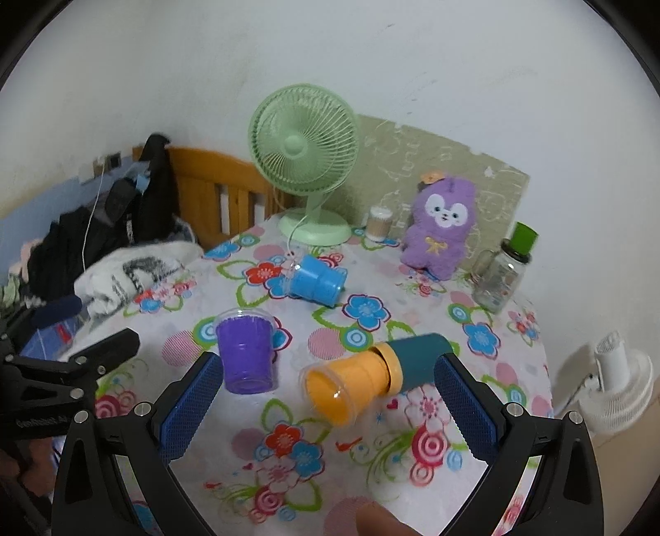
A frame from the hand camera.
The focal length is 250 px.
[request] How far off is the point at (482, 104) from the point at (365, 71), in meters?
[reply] 0.272
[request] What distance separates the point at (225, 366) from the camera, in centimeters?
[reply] 24.0
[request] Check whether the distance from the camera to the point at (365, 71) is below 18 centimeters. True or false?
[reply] false
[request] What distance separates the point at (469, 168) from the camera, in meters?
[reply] 0.454
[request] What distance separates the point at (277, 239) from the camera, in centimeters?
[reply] 53.8
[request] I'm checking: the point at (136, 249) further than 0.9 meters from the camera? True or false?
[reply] false
